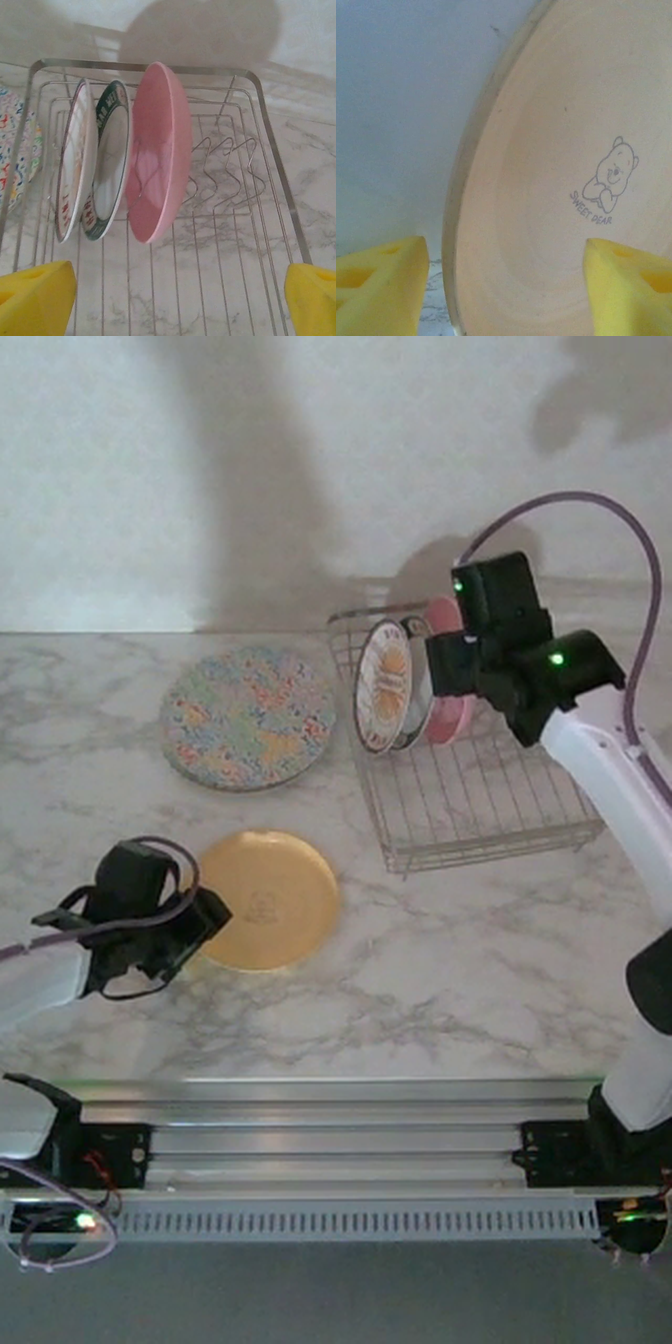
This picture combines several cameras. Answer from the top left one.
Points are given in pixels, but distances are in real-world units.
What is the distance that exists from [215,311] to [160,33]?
0.385 m

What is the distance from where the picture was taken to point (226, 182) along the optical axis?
0.439 meters

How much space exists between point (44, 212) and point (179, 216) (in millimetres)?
188

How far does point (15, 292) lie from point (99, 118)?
319 millimetres

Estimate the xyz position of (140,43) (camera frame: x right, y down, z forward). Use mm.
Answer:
(-40, -182, 405)

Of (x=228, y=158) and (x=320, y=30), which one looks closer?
(x=320, y=30)

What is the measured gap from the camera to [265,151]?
0.468 metres

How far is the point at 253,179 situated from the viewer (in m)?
0.445

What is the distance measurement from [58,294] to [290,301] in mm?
74

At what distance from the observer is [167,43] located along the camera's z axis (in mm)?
399

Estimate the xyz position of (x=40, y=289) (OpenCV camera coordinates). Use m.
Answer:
(-0.034, 0.032, 0.074)

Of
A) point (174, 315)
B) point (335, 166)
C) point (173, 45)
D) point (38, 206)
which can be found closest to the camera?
point (174, 315)

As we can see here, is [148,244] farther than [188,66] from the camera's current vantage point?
No

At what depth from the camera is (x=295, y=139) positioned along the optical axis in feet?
1.625

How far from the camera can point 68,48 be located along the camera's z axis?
43.0 cm

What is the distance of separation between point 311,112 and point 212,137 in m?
0.197

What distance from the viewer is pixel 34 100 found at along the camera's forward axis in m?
0.450

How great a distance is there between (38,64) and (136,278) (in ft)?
0.977

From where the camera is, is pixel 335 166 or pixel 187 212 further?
pixel 335 166

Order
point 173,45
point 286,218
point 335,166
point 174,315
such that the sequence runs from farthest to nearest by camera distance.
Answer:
1. point 335,166
2. point 286,218
3. point 173,45
4. point 174,315

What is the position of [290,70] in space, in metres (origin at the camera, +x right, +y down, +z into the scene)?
(0.188, -0.150, 0.417)

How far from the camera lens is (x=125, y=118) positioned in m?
0.285

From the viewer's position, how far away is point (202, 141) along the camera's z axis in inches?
18.02
